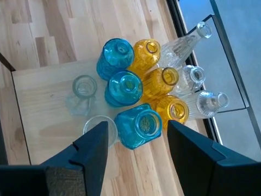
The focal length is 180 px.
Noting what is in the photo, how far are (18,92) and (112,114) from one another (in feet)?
0.639

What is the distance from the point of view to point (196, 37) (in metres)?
0.351

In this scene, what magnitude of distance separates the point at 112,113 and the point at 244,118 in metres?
1.743

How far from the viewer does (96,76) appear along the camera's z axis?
39.9 centimetres

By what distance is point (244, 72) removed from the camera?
1.850 m

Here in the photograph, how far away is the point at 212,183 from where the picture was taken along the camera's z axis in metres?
0.063

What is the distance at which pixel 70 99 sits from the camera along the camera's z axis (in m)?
0.369

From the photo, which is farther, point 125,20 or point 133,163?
point 125,20

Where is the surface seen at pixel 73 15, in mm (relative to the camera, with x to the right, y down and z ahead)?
(-153, -219, 458)

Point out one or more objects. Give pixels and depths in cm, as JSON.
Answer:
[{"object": "shelf", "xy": [48, 109], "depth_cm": 35.0}]

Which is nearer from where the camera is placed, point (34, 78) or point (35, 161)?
point (35, 161)

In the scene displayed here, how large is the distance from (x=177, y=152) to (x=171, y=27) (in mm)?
540

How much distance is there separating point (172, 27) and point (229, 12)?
1833mm

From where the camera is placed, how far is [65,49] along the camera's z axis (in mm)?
432

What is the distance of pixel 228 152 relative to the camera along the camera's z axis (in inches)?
2.66

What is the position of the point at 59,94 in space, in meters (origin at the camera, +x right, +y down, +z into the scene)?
(-0.149, -0.007, 0.363)

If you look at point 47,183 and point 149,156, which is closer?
point 47,183

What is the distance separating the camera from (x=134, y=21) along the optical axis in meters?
0.518
